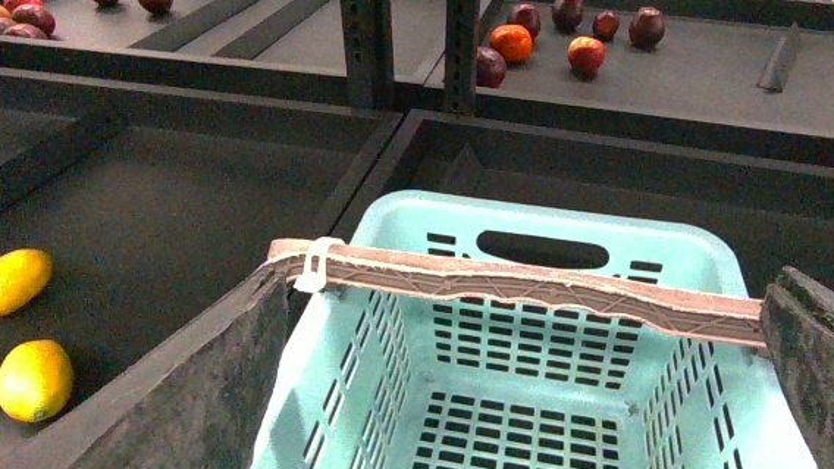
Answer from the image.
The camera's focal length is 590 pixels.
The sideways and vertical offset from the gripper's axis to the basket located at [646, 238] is 13.2 cm right and 21.5 cm down.
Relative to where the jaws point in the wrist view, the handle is 9.9 cm down.
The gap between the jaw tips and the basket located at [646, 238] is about 38.4 cm.
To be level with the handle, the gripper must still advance 9.9 cm.
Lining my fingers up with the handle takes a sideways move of 5.1 cm right.
